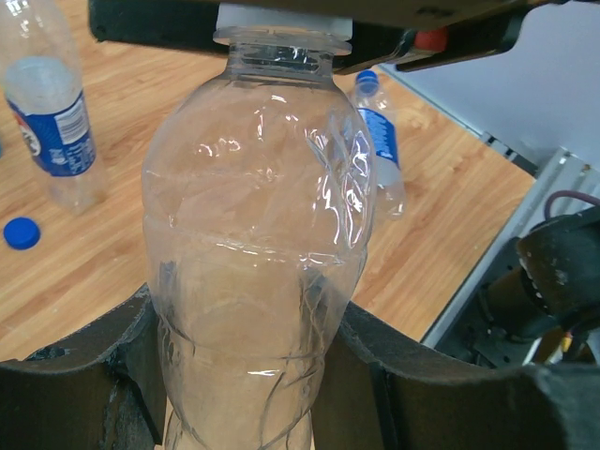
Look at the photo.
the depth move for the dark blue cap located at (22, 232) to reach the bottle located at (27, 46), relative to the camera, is closer
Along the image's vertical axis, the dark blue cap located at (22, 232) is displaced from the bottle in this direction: down.
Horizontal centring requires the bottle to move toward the right.
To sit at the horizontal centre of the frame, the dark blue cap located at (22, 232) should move right.
